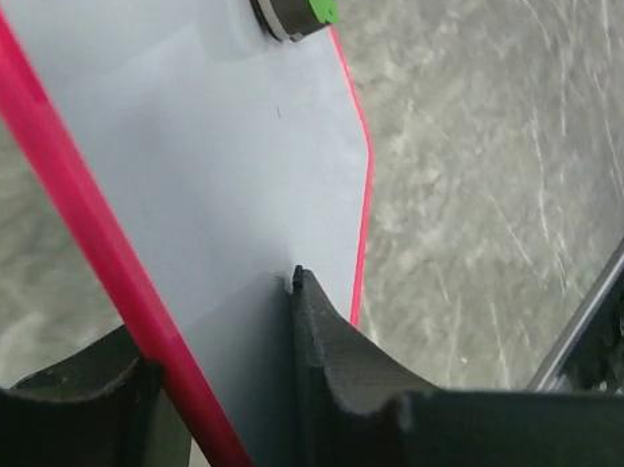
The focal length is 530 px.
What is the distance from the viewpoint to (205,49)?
0.435ft

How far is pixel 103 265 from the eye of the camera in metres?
0.08

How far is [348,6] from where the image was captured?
0.36 meters

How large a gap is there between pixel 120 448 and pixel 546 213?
1.638 ft

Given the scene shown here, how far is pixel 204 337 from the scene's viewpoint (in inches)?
3.79

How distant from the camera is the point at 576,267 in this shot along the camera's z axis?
1.703 ft

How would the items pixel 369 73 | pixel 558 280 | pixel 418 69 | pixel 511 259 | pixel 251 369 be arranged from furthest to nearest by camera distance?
pixel 558 280 → pixel 511 259 → pixel 418 69 → pixel 369 73 → pixel 251 369

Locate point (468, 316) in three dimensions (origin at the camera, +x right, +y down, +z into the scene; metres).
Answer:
(0.122, 0.066, 0.429)

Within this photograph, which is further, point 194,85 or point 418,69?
point 418,69

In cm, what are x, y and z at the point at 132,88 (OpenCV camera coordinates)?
(-3.4, -2.7, 9.6)

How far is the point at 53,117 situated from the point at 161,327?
3.7cm

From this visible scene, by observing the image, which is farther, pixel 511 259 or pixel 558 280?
pixel 558 280

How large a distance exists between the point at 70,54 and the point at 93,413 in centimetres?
6.2

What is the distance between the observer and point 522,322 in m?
0.47

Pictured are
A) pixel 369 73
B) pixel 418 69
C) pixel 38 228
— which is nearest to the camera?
pixel 38 228

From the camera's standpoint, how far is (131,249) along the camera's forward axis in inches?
3.25

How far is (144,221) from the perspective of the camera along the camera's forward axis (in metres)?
0.09

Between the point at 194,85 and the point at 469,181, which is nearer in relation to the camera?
the point at 194,85

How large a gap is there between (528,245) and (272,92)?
369 millimetres

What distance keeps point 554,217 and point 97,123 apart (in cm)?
48.9

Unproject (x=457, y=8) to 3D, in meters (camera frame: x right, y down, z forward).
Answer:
(0.115, -0.180, 0.425)

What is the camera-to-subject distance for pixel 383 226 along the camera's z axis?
37.7 cm

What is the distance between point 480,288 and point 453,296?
0.108 ft
